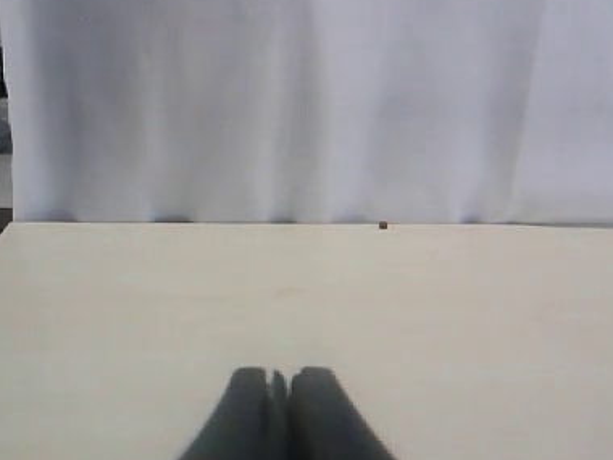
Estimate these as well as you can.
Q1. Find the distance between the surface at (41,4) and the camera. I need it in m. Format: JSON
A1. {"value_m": 0.613}

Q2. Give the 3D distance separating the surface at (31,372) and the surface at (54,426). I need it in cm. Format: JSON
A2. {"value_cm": 6.1}

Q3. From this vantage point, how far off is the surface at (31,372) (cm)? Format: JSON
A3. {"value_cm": 49.2}

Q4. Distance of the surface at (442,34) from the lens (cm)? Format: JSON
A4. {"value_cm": 62.5}

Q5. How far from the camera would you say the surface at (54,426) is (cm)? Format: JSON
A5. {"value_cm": 44.4}

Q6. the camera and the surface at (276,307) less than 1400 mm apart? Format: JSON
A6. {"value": true}

